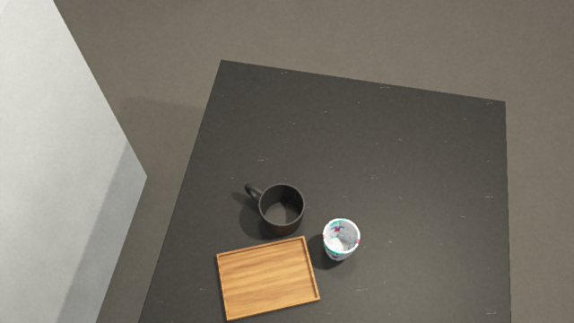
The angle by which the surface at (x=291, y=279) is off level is 0 degrees.
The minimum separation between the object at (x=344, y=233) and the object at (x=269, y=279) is 29 mm.
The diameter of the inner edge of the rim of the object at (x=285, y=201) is 71 mm.
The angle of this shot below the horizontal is 62 degrees.
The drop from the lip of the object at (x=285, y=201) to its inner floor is 62 mm.
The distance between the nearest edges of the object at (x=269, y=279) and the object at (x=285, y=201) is 8 mm.
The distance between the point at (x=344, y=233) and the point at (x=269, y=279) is 146 mm.
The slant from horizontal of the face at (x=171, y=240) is 0 degrees.
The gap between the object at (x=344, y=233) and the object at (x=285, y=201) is 43 mm.
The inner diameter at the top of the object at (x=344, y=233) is 53 mm.
